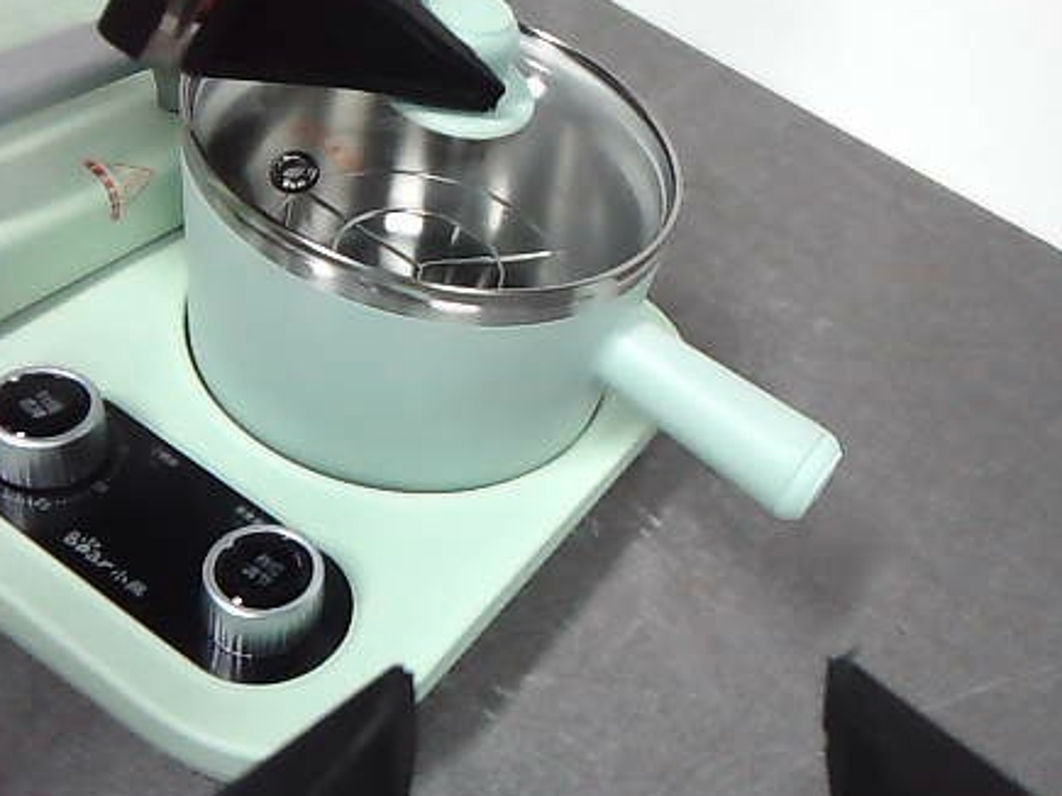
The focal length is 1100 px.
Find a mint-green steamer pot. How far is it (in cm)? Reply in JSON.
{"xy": [416, 299], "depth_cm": 30.4}
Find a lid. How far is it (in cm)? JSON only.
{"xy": [513, 225], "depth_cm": 42.1}
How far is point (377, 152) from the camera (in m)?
0.402
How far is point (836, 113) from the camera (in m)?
0.737
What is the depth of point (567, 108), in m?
0.397
